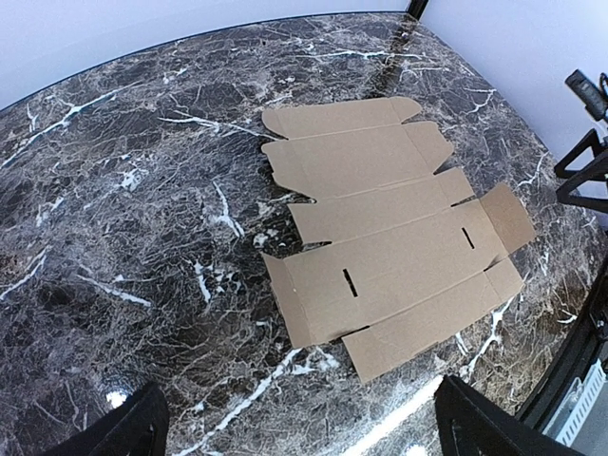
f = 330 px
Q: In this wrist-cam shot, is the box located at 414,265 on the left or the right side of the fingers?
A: With the gripper as reference, the box located at 414,265 sits to the right.
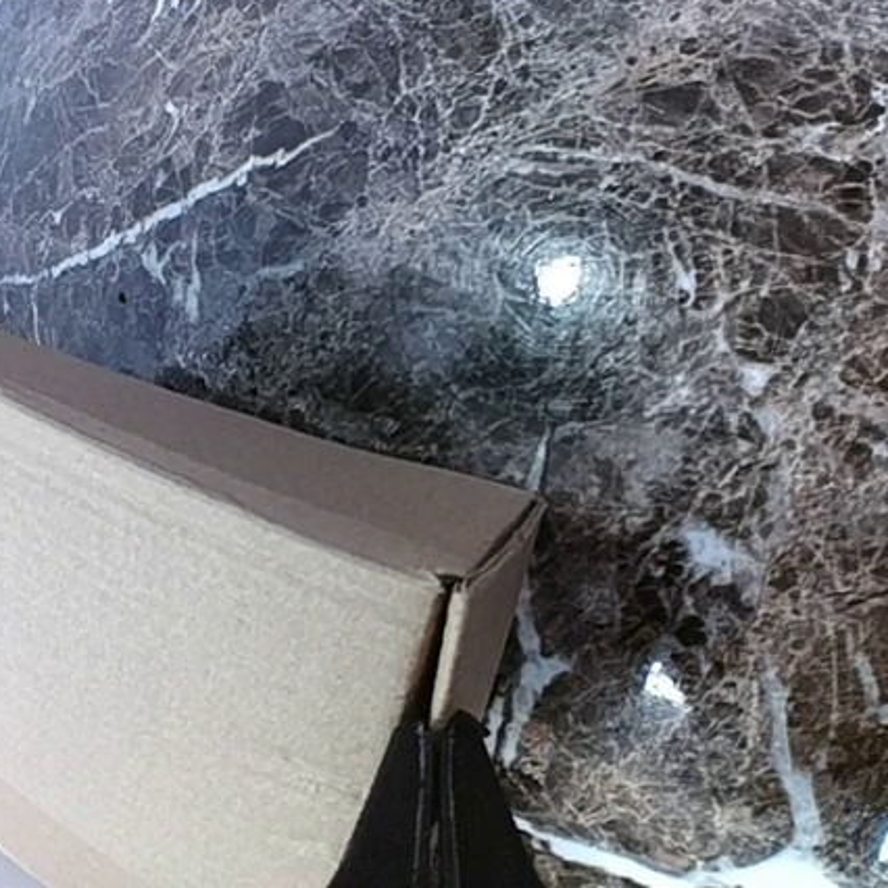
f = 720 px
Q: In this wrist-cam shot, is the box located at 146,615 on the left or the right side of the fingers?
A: With the gripper as reference, the box located at 146,615 sits to the left.
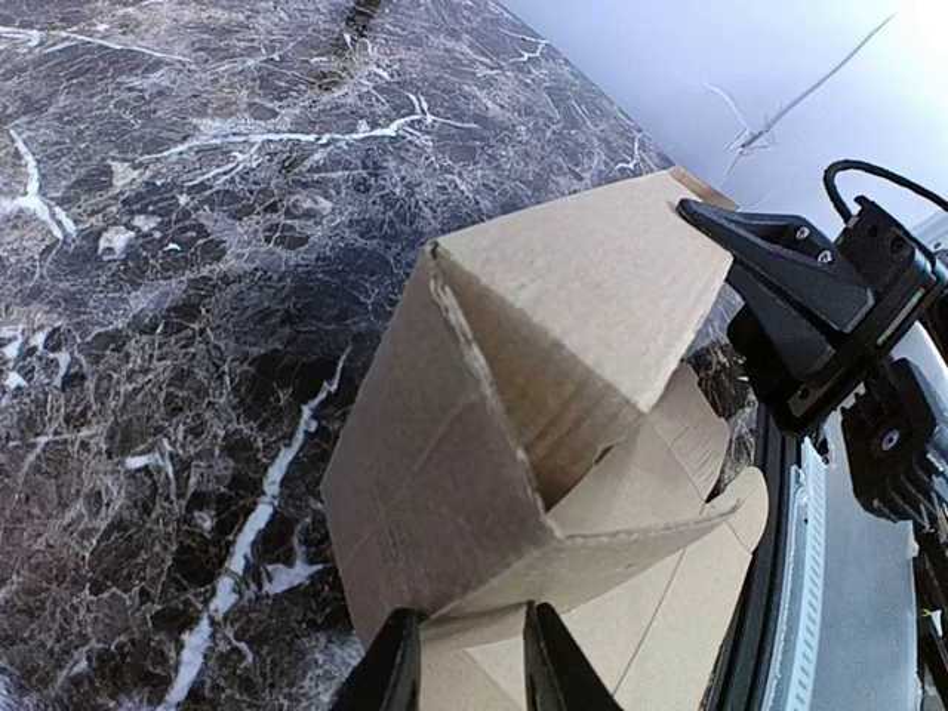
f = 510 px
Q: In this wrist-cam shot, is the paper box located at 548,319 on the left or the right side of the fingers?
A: With the gripper as reference, the paper box located at 548,319 sits to the right.
